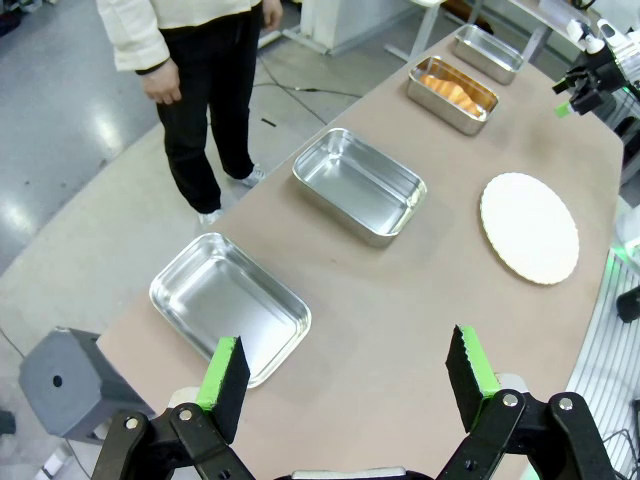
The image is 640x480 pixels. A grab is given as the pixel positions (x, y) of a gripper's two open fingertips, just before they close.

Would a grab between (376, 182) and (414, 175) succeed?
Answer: Yes

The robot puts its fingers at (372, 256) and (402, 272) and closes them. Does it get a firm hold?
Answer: No

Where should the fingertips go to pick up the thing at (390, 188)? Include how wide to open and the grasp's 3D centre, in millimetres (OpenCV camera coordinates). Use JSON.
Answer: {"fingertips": [[397, 208], [419, 223]], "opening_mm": 41, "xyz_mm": [136, -45, 546]}

